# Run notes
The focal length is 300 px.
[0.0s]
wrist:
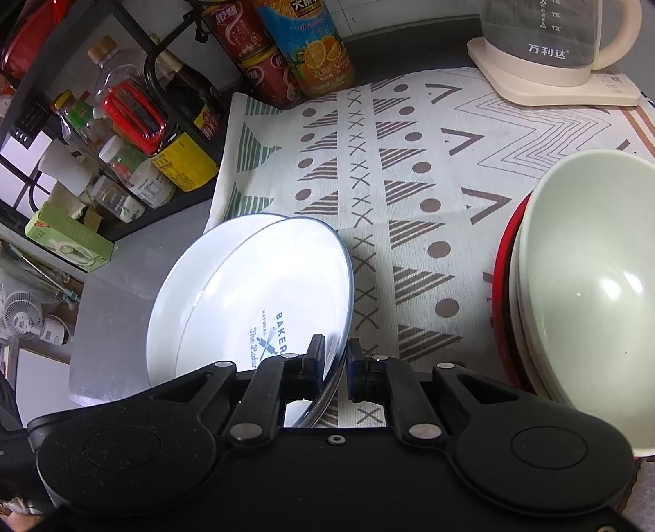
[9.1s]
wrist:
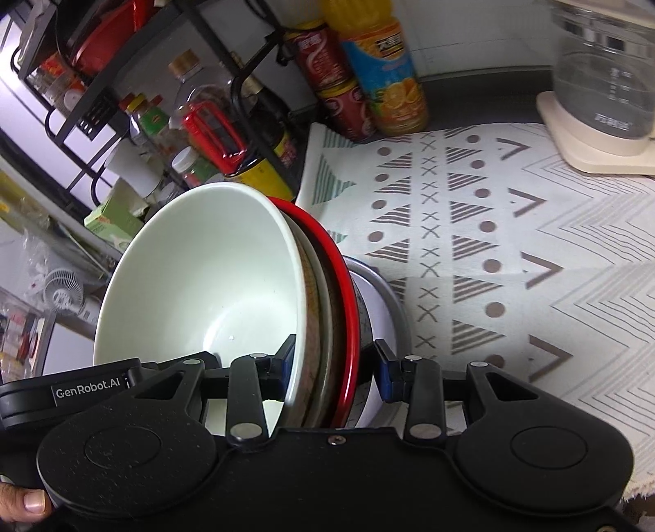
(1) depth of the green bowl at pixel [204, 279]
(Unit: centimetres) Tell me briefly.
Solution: Approximately 16.9cm.
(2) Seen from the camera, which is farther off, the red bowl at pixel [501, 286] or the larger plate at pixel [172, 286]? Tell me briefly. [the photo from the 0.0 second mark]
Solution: The larger plate is further away.
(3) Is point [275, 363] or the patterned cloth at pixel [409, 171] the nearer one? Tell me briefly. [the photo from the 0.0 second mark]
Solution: Point [275, 363].
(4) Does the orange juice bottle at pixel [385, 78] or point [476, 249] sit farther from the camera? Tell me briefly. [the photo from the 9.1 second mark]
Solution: The orange juice bottle at pixel [385, 78] is further.
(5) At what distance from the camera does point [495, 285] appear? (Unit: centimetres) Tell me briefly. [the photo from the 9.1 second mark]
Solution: Depth: 24.8cm.
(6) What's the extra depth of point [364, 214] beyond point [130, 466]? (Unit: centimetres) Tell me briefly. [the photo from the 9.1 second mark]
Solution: Roughly 31.5cm farther from the camera.
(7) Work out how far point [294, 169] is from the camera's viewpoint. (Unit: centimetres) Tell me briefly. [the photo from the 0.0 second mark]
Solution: Around 32.6cm.
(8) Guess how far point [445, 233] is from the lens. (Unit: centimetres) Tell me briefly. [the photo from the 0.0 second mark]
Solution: About 23.2cm.
